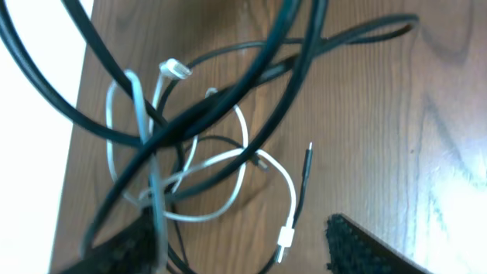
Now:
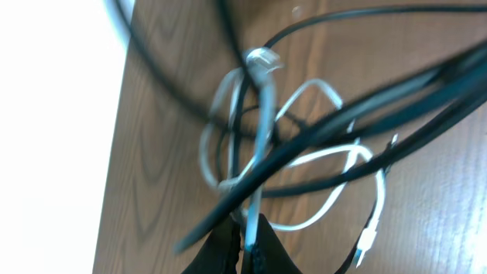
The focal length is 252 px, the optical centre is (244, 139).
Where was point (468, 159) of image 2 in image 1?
[399, 176]
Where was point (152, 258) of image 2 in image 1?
out of view
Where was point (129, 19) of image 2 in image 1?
hidden
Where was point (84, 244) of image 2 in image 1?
out of view
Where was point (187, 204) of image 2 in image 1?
hidden
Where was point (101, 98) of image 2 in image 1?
[49, 139]
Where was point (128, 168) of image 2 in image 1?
[81, 211]
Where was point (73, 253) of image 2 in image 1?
out of view
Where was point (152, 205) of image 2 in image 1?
hidden
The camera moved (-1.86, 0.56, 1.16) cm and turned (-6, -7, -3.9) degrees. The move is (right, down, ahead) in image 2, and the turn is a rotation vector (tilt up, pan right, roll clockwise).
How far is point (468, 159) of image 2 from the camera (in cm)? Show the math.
Match in image 1: (399, 176)
Lens distortion: small
Without the rotation = (399, 176) rotated by (6, 7, 3.9) degrees = (440, 164)
Parallax in x = 440 - 468 = -28 px
Pixels from centre = 440 - 244 = 196 px
Depth = (focal length * move right - pixels from centre * move ahead) / parallax = (252 * (-1.86) - 196 * 1.16) / (-28) = (-468.72 - 227.36) / (-28) = -696.08 / (-28) = 24.9 cm
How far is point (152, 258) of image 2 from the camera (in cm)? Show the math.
Match in image 1: out of view, so can't triangulate
Estimated depth ~ 38.9 cm
